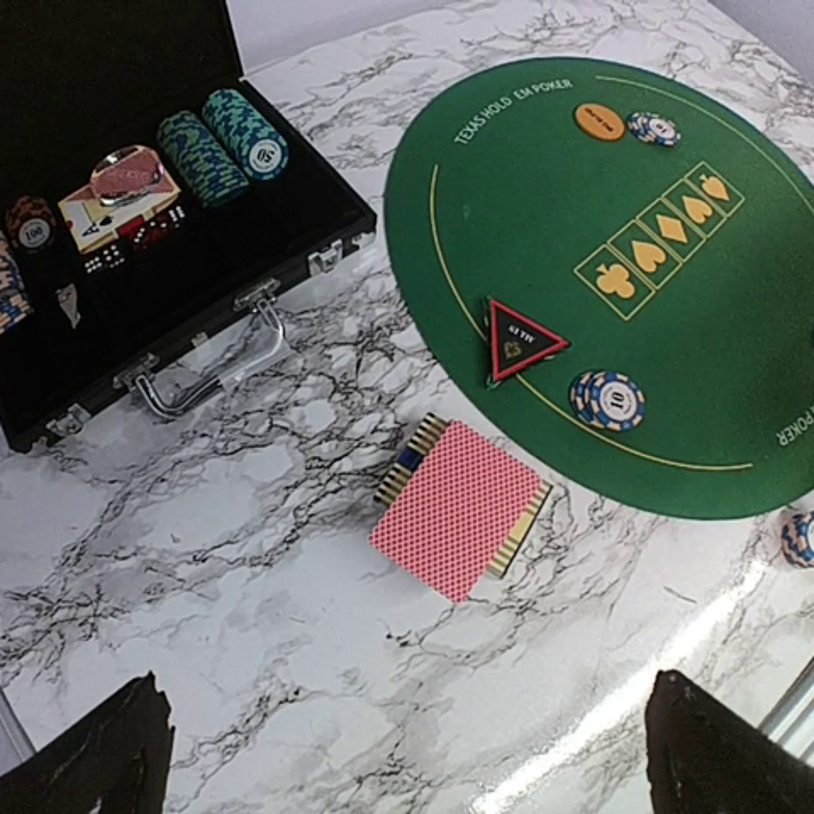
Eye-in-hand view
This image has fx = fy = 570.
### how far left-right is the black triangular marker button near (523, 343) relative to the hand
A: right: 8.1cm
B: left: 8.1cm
A

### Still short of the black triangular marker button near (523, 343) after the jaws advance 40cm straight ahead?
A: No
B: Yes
A

